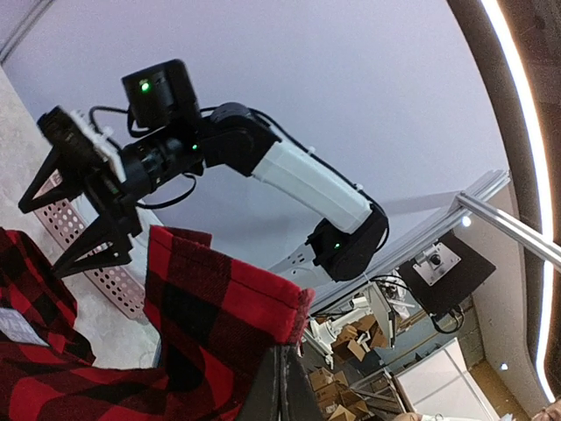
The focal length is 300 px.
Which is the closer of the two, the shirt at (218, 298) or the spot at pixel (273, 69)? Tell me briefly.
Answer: The shirt at (218, 298).
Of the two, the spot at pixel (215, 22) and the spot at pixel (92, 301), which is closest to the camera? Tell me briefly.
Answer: The nearer one is the spot at pixel (92, 301).
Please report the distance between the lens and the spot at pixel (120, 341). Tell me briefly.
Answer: The depth is 41 cm.
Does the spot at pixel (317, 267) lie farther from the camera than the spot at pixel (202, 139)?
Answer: Yes
